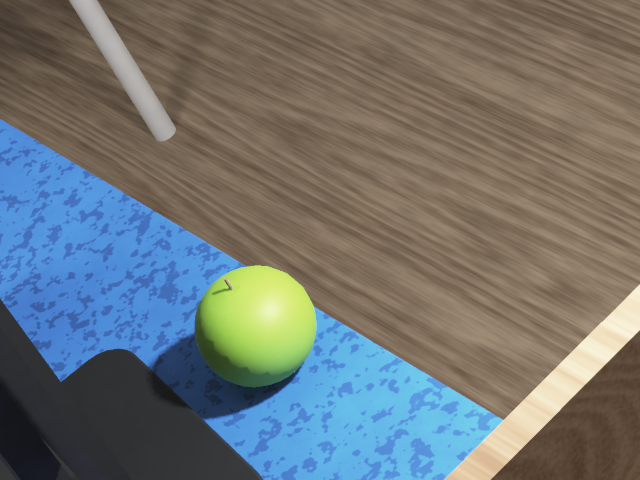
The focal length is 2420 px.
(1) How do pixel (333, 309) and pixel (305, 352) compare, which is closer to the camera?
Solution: Pixel (305, 352), I think.
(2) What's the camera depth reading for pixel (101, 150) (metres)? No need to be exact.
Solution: Pixel (101, 150) sits about 3.0 m away.
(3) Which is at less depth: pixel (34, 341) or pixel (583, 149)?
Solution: Looks like pixel (34, 341).
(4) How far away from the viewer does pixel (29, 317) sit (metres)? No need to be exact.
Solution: About 1.7 m from the camera.
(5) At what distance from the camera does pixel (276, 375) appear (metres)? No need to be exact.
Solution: The camera is 1.5 m from pixel (276, 375).
